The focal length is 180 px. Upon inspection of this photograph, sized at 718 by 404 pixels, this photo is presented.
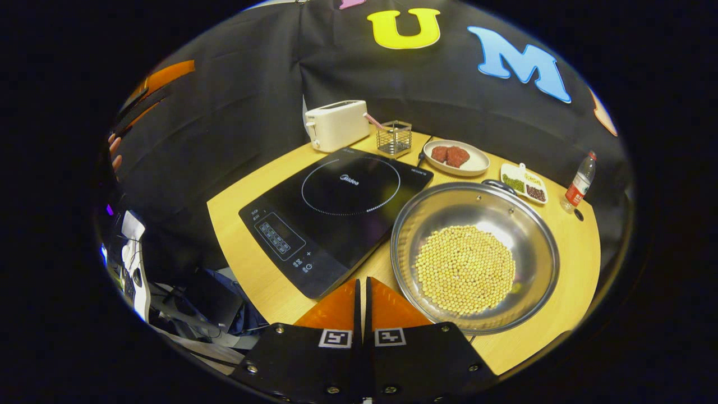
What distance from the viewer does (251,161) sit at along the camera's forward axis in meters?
0.853

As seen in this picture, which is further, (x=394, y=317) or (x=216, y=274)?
(x=216, y=274)

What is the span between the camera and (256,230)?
0.268m

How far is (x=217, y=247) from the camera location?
0.765 m

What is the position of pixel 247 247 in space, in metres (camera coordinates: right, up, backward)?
(-0.221, -0.092, -0.293)

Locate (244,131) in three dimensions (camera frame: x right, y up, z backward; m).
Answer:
(-0.639, 0.469, -0.760)

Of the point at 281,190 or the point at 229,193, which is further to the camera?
the point at 229,193

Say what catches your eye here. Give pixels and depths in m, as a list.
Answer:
- hard handle [499, 185]: 0.267 m
- induction cooktop [336, 215]: 0.291 m

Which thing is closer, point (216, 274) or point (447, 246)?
point (447, 246)

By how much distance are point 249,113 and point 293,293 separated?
103.8 cm

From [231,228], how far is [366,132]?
55.5cm

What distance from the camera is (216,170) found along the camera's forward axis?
2.366ft

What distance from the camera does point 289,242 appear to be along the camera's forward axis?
0.249 metres

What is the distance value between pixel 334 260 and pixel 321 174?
0.236 metres

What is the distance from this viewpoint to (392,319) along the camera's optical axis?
82 millimetres

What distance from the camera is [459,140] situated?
60.3 centimetres

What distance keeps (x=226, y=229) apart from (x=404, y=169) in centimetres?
43.5

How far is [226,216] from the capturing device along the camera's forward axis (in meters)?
0.368
